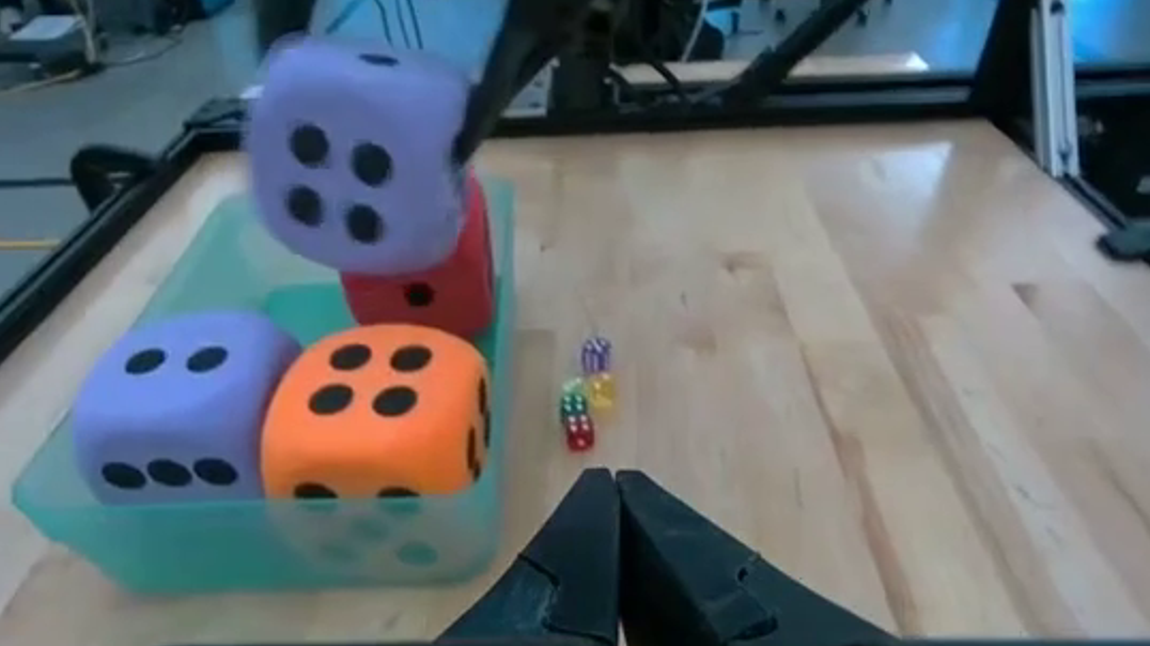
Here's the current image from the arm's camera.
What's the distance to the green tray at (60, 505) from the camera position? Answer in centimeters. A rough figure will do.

25

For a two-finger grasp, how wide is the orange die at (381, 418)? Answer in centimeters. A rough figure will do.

8

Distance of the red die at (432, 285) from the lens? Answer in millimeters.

320

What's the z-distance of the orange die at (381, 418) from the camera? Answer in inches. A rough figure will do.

10

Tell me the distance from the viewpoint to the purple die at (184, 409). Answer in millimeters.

260

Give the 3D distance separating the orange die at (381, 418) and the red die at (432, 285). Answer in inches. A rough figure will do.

4

